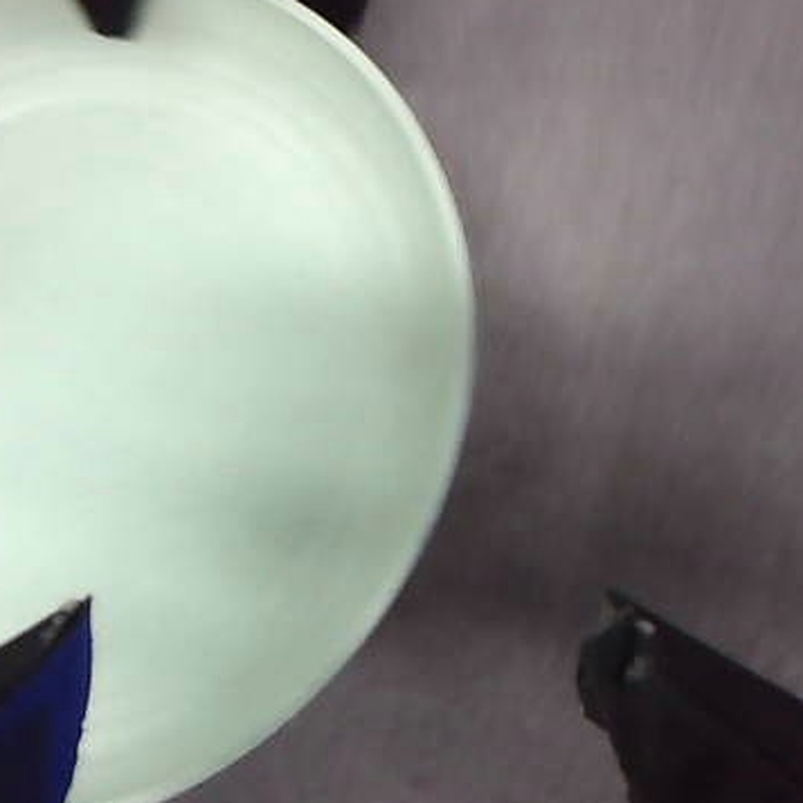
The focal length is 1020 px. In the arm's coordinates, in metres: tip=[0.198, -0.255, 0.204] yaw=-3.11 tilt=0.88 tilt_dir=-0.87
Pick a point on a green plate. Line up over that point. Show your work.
Green plate: pixel (59, 379)
Where the gripper would land: (798, 700)
Offset right in the picture ~ -0.130 m
Offset up in the picture ~ 0.079 m
Picture right, in the arm's axes = (cos(yaw), sin(yaw)) = (cos(-3.11), sin(-3.11)) = (-1.000, -0.032)
Picture up, in the arm's axes = (-sin(yaw), cos(yaw)) = (0.032, -1.000)
Move = offset right * picture right + offset up * picture up = -0.130 * (-1.000, -0.032) + 0.079 * (0.032, -1.000) = (0.133, -0.075) m
Goal = tip + move = (0.198, -0.255) + (0.133, -0.075) = (0.331, -0.330) m
Distance to move = sqrt(0.133**2 + (-0.075)**2) = 0.153 m
Lined up before the move (within 0.02 m)? 0.153 >= 0.02, so no
